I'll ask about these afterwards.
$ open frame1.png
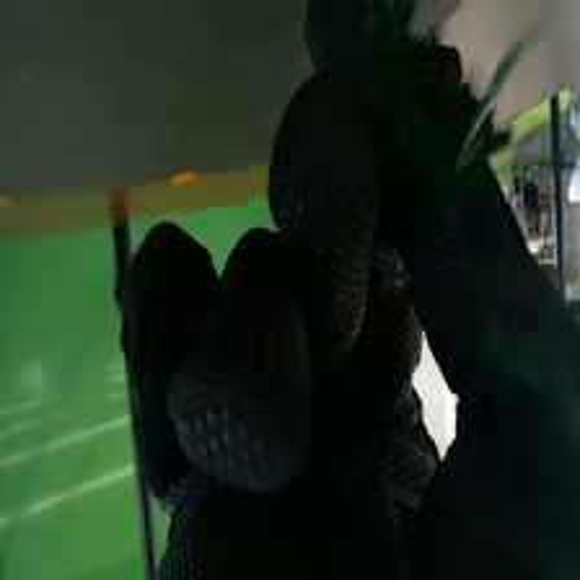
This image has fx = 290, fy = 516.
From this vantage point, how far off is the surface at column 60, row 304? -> 86.1 centimeters from the camera.
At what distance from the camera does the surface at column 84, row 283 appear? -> It's 88.0 centimeters away.
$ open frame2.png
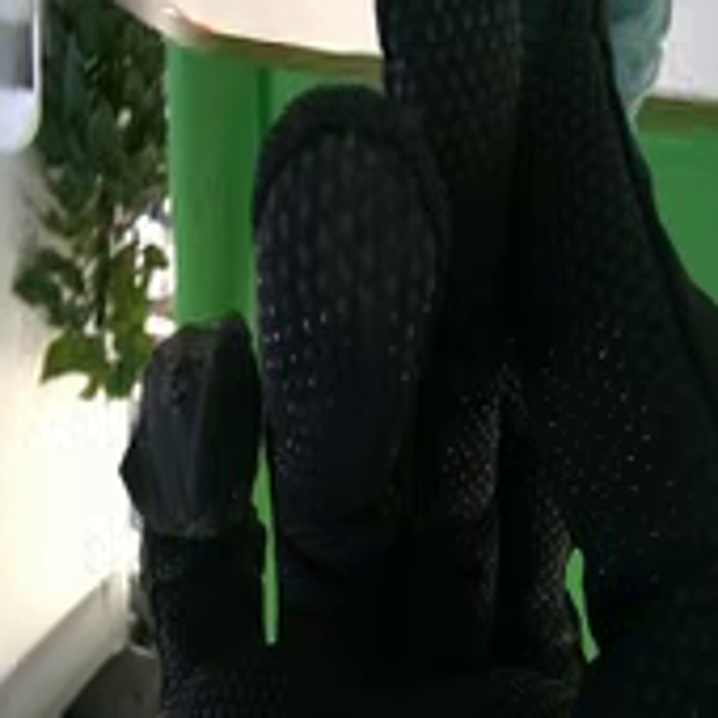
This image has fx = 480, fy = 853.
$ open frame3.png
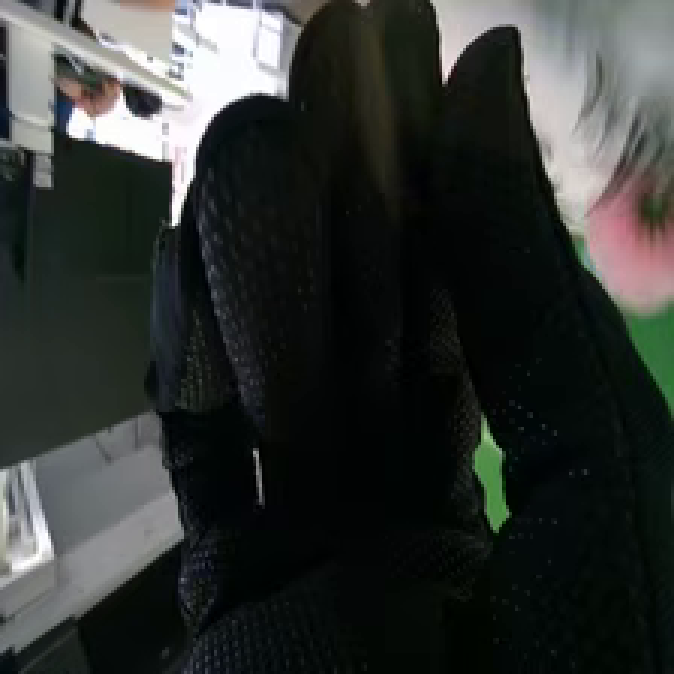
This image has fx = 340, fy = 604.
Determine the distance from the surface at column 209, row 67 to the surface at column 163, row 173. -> 229.6 centimeters or so.
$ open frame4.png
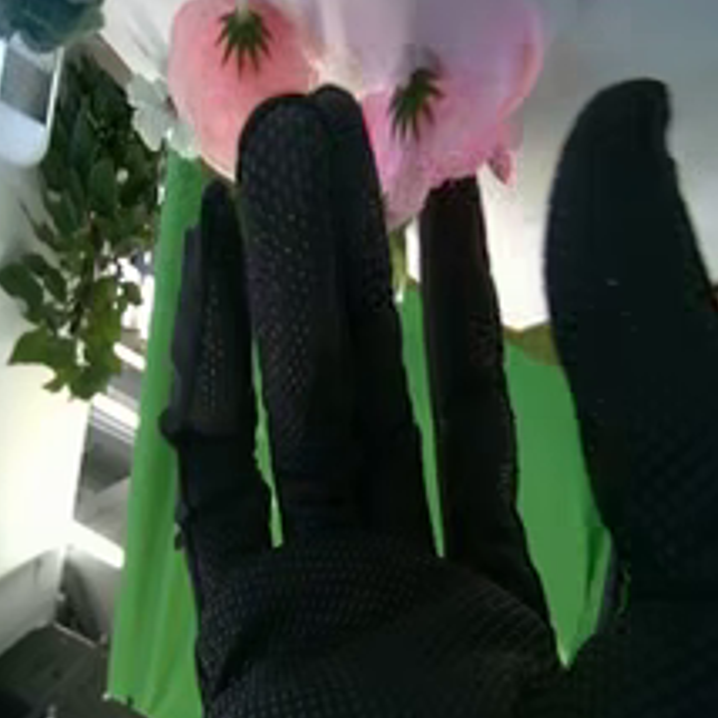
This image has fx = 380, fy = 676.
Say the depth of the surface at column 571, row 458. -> Looks like 114.6 centimeters.
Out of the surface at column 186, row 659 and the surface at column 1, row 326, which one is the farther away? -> The surface at column 1, row 326, it's more distant.
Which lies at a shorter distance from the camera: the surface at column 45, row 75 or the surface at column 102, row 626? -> The closer one is the surface at column 45, row 75.
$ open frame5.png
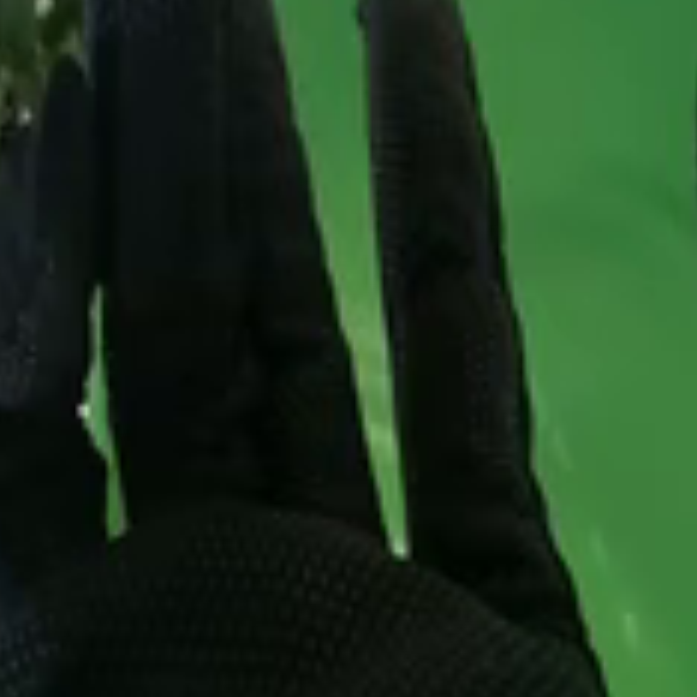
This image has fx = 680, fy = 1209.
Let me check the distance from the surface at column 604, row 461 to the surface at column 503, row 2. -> I'd say 40.4 centimeters.
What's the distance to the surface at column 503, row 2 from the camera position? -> That's 102.8 centimeters.
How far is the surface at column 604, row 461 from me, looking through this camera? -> It's roughly 100.5 centimeters from the lens.
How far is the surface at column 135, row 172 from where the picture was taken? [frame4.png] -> It's about 233.6 centimeters away.
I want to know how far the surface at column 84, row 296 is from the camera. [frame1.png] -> The camera is 88.0 centimeters from the surface at column 84, row 296.
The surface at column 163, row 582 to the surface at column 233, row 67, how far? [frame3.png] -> About 237.3 centimeters, straight-line.
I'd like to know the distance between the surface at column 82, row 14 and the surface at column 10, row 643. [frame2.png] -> I get 178.6 centimeters.
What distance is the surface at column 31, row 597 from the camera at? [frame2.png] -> Approximately 245.7 centimeters.
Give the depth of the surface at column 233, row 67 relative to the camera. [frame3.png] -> The depth is 272.7 centimeters.
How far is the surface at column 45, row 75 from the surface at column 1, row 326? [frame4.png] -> The distance is about 81.3 centimeters.
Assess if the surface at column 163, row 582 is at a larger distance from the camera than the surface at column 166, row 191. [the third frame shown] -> yep
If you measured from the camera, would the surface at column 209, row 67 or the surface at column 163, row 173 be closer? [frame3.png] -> That would be the surface at column 163, row 173.
